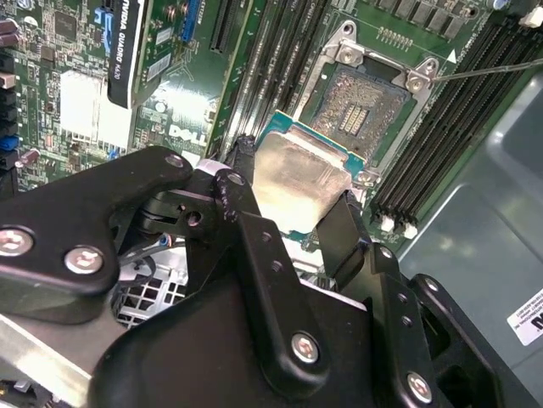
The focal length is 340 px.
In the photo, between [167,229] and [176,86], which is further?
[176,86]

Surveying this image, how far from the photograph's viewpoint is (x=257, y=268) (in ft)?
0.24

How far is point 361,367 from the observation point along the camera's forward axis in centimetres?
7.3

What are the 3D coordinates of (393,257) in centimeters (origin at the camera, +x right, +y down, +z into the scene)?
(4.3, 1.9, 11.8)

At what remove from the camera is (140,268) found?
12.63 inches

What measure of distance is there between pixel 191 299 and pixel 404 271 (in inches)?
9.60

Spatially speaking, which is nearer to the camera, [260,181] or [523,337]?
[260,181]

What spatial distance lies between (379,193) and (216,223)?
17.7 centimetres

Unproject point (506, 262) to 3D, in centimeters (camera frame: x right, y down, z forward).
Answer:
(13.4, 3.4, 18.8)

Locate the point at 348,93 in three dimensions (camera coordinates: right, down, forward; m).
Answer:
(0.049, -0.068, 0.210)

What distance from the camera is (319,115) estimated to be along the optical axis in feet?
0.72

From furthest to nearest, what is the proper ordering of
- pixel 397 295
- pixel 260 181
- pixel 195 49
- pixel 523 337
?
1. pixel 195 49
2. pixel 523 337
3. pixel 260 181
4. pixel 397 295

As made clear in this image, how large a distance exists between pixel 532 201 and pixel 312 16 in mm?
160

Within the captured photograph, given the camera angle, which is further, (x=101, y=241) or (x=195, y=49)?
(x=195, y=49)

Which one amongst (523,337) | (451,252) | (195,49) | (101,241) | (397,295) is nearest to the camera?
(101,241)

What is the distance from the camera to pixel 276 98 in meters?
0.21

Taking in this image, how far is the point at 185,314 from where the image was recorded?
0.06 m

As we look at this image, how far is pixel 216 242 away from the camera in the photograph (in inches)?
3.85

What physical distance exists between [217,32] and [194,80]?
34 mm

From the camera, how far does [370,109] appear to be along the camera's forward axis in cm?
21.6

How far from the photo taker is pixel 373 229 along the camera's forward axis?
274mm

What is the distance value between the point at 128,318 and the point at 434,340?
25.0 centimetres

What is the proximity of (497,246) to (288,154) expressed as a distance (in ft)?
0.48
